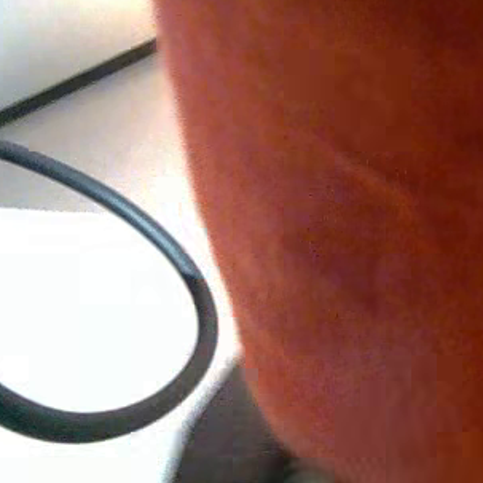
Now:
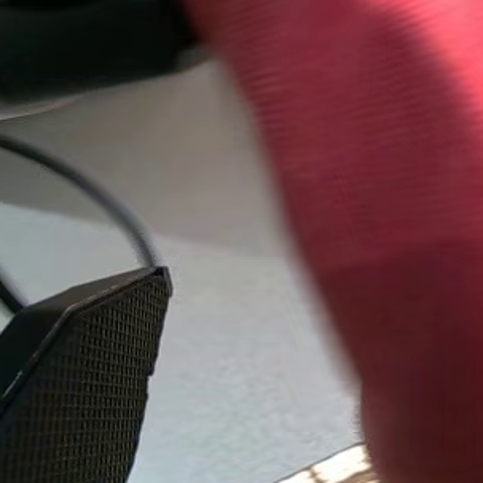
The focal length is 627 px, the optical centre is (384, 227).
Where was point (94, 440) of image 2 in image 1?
on the gripper
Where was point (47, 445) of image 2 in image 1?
on the gripper
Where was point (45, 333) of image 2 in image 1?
on the gripper
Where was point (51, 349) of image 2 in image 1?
on the gripper
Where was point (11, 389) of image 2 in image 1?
on the gripper
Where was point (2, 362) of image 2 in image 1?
on the gripper
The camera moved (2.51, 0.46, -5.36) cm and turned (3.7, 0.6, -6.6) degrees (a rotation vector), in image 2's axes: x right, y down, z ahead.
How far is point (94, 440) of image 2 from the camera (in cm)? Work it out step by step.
Same point in image 1: it moves with the camera, so can't triangulate
Estimated depth ≈ 8.3 cm
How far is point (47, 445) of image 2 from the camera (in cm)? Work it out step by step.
Same point in image 1: it moves with the camera, so can't triangulate
Estimated depth ≈ 7.2 cm
